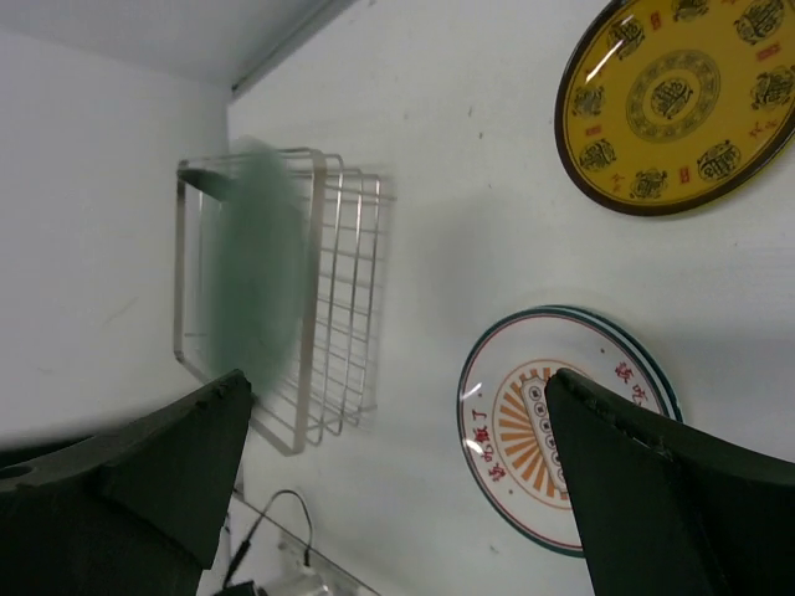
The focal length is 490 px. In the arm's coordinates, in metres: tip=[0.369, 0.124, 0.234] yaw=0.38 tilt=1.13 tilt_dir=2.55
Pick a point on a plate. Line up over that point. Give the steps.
Plate: pixel (675, 111)
Where the gripper would land: (696, 336)
Error right in the picture ≈ -0.003 m
Error up in the picture ≈ 0.139 m
Picture right, in the arm's axes = (cos(yaw), sin(yaw)) = (cos(0.38), sin(0.38)) = (0.929, 0.371)
Picture up, in the arm's axes = (-sin(yaw), cos(yaw)) = (-0.371, 0.929)
Move = error right * picture right + error up * picture up = -0.003 * (0.929, 0.371) + 0.139 * (-0.371, 0.929) = (-0.054, 0.128) m
Goal = tip + move = (0.369, 0.124) + (-0.054, 0.128) = (0.315, 0.252) m
Length of the move = sqrt((-0.054)^2 + 0.128^2) = 0.139 m
Lined up before the move (within 0.02 m)? 0.139 >= 0.02, so no
